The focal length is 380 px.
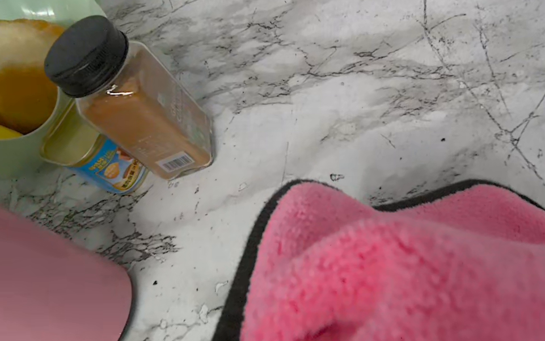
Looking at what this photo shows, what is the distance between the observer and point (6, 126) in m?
0.335

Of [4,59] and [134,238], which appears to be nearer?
[134,238]

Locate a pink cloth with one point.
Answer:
[425, 323]

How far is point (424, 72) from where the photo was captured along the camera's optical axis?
240mm

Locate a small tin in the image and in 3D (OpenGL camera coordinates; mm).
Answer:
(106, 165), at (-112, 4, -272)

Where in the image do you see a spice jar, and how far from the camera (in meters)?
(137, 106), 0.220 meters

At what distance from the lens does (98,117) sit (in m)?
0.221

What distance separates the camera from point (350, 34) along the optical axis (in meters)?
0.283

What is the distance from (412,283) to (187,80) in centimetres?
30.4

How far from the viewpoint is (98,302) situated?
0.226 metres

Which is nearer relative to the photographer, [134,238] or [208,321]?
[208,321]

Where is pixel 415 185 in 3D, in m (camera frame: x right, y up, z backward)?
(0.082, -0.008, -0.210)

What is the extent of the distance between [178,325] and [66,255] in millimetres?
72

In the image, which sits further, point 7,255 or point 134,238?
point 134,238

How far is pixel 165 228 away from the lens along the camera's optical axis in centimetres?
27.2

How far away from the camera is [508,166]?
192 millimetres

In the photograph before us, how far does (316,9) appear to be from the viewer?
312mm

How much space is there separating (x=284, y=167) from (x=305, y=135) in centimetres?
2.5

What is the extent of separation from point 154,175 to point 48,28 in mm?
159

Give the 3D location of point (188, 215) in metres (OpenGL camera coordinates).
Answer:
(-0.056, -0.028, -0.269)
